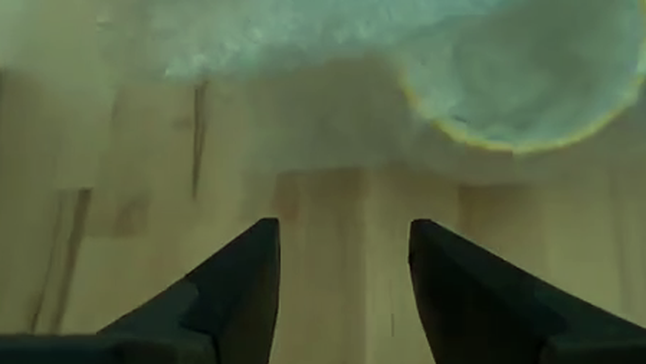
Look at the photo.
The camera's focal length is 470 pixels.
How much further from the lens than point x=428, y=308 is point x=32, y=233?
Approx. 6.9 in.
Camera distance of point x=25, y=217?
Approx. 10.8 in.
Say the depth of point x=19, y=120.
Approx. 11.9 in.
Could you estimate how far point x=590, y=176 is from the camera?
Approx. 9.8 in.
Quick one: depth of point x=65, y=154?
Approx. 11.3 in.
